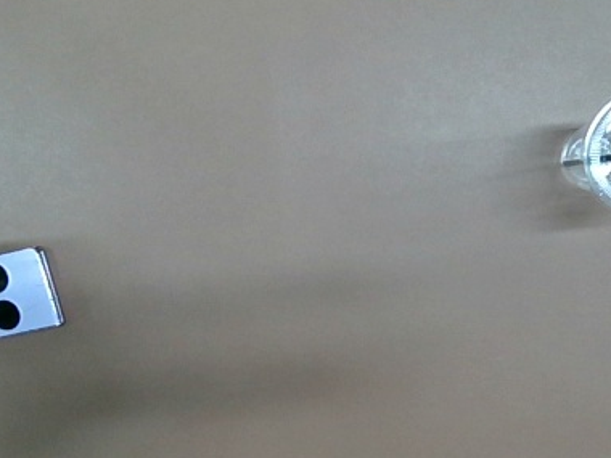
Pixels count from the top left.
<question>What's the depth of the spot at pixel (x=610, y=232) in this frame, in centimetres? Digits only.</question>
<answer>59.5</answer>
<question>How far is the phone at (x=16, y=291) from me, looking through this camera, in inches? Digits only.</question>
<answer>26.6</answer>
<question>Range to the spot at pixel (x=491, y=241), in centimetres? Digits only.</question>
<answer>61.3</answer>
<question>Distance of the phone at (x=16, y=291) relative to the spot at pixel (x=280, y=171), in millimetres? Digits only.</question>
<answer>303</answer>
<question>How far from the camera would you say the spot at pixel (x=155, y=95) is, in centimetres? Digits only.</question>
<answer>65.4</answer>
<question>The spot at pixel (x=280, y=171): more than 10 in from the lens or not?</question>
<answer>yes</answer>
